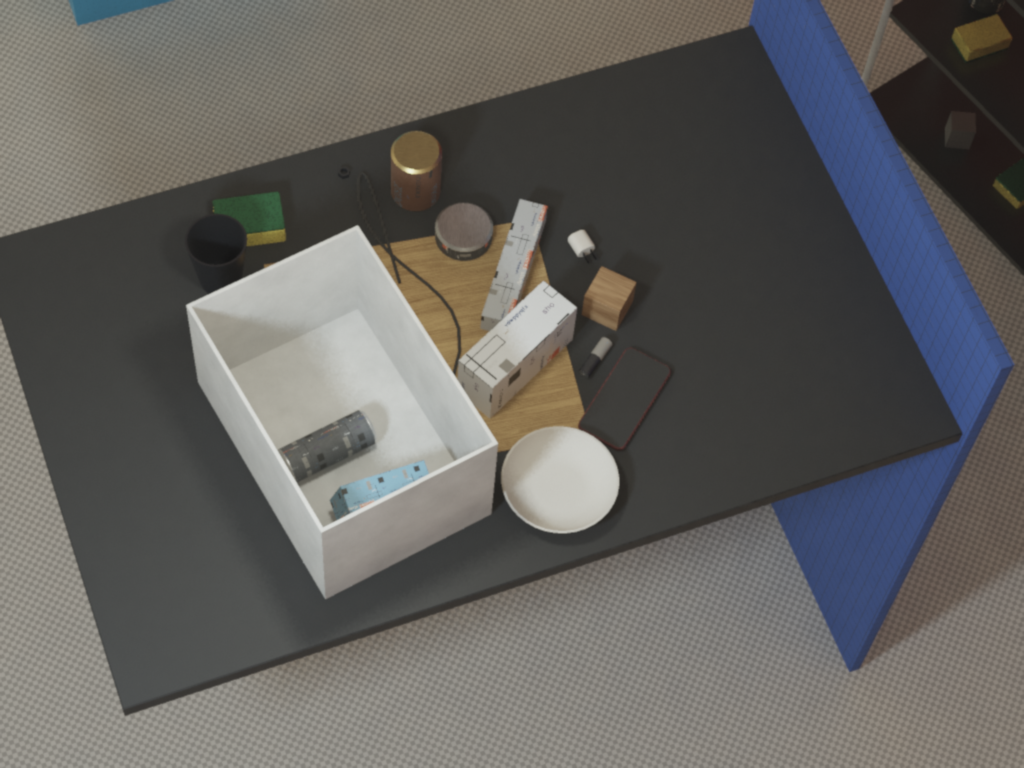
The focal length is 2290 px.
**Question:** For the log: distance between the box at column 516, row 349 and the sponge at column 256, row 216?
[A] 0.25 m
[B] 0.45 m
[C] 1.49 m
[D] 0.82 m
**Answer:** B

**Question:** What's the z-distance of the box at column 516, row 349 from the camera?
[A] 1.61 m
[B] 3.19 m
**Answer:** B

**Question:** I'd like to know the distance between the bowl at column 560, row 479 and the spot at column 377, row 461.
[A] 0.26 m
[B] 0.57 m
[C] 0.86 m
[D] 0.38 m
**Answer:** A

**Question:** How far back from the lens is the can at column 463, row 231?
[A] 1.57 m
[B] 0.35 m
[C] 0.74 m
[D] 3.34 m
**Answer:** D

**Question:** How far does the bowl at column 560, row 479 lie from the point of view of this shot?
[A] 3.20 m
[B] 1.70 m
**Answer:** A

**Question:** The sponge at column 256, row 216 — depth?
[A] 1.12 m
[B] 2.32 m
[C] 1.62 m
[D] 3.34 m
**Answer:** D

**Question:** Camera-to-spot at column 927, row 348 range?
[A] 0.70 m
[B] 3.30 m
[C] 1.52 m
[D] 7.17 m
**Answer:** B

